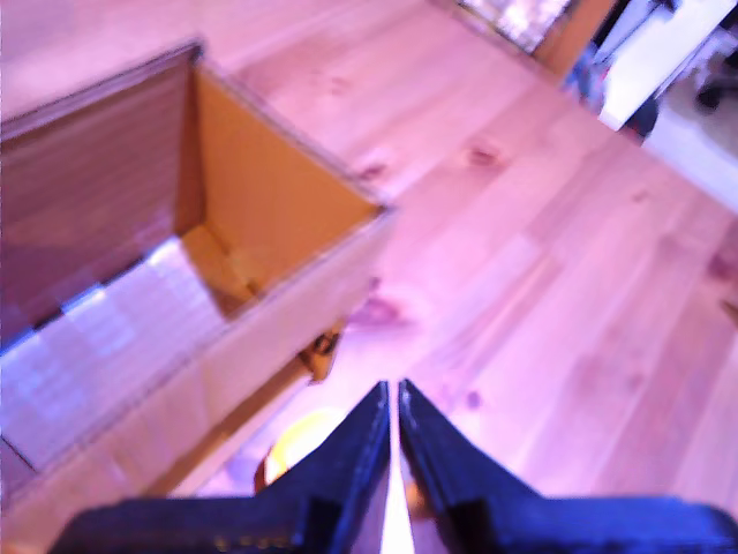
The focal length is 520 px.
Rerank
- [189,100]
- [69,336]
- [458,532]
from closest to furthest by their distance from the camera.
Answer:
1. [458,532]
2. [189,100]
3. [69,336]

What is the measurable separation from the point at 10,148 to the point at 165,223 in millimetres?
100

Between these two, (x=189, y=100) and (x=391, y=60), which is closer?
(x=189, y=100)

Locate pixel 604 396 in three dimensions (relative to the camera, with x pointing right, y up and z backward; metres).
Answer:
(0.164, -0.081, -0.369)

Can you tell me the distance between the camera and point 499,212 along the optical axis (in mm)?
438

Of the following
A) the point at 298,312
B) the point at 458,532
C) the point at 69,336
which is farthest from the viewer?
the point at 69,336

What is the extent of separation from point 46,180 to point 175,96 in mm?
57

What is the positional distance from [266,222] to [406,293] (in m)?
0.160

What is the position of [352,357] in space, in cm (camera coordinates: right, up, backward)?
(-1.3, -5.0, -34.4)

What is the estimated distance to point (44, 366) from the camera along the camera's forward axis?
0.263 meters

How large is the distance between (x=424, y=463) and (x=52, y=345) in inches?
9.75

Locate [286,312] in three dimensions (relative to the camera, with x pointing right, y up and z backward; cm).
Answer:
(-2.9, -1.0, -17.4)

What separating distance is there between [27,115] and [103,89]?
26 millimetres

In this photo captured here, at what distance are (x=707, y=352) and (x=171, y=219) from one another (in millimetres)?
400

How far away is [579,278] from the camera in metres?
0.420

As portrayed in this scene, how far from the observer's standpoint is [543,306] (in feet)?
1.308

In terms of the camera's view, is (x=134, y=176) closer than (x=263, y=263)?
Yes

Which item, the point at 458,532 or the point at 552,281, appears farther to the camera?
the point at 552,281

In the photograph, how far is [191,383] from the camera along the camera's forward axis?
15.4 centimetres

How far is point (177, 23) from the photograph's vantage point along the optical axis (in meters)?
0.465

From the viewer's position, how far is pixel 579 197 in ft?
1.532

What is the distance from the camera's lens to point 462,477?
0.268ft

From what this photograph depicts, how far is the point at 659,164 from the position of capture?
515mm
